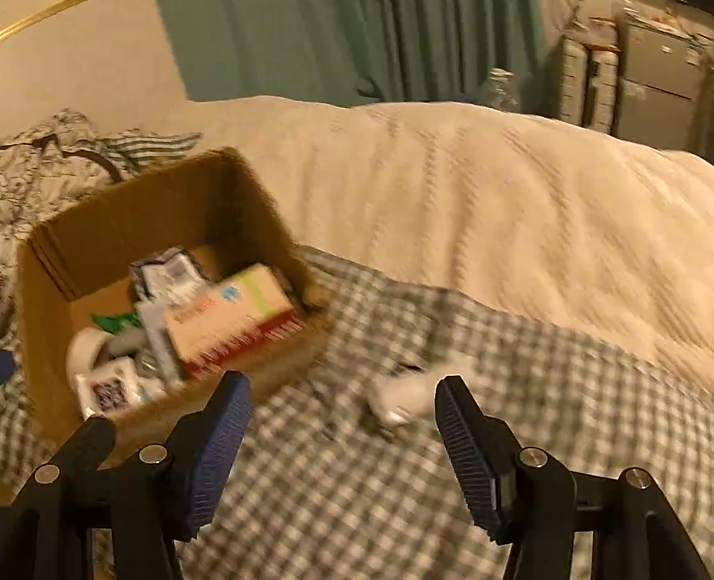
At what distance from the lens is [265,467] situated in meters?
0.333

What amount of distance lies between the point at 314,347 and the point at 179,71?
3.661 feet

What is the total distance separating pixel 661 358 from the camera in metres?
0.323

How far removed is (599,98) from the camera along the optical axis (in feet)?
4.592

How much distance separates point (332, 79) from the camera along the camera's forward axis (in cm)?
175.6

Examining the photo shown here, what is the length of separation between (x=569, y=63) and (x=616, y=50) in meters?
0.269

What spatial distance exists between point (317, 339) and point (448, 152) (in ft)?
1.240

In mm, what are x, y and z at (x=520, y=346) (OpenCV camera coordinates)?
(163, 56, 355)

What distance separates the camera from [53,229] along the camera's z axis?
306 millimetres

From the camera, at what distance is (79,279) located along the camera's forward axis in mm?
381

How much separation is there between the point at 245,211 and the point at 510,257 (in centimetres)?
31.6

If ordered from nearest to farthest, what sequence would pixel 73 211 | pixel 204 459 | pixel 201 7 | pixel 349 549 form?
pixel 204 459 < pixel 349 549 < pixel 73 211 < pixel 201 7

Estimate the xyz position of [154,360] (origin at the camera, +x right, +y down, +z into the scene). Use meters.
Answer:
(-0.191, 0.068, 0.324)

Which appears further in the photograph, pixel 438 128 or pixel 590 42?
pixel 590 42

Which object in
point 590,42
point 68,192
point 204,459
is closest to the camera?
point 204,459

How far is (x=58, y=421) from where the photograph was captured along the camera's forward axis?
246 millimetres

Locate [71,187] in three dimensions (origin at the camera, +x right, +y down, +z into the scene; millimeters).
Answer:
(-457, -162, 475)

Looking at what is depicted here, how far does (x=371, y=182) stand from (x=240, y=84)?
1022mm

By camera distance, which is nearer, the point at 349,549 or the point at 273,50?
the point at 349,549

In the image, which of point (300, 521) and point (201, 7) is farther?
point (201, 7)

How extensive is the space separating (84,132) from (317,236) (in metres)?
0.558

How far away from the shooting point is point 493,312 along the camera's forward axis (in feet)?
1.297

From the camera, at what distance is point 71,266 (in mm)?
359
